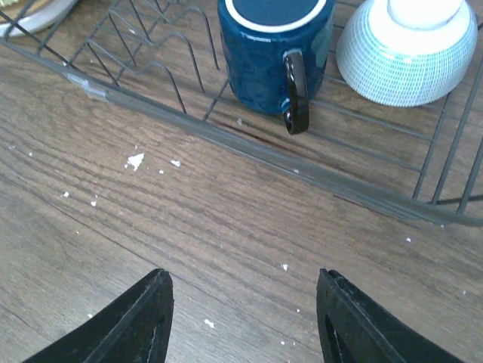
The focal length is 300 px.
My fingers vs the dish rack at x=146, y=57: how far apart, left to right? 112 mm to the left
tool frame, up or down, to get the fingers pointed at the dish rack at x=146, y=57 up
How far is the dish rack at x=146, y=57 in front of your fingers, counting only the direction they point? 290 mm
